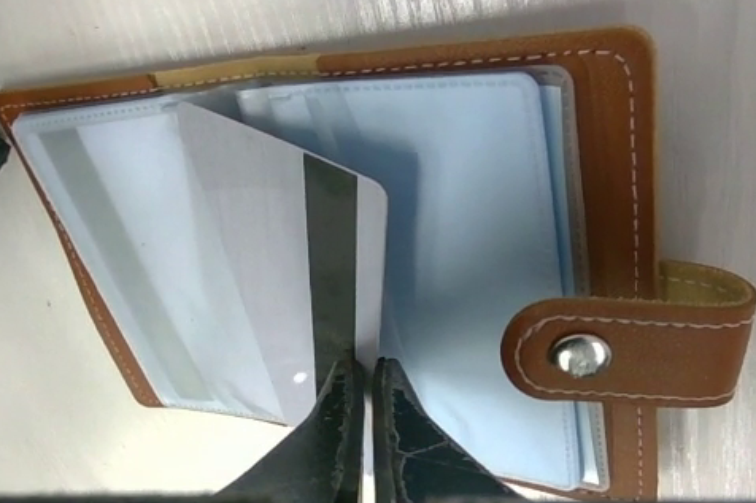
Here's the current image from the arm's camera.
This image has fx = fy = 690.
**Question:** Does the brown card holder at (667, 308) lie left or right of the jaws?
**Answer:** right

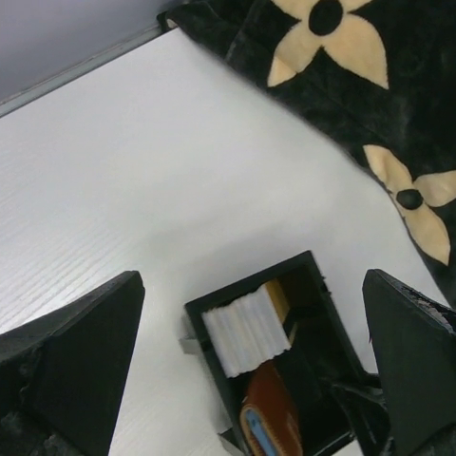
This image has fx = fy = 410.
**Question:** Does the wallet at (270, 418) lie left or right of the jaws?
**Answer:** right

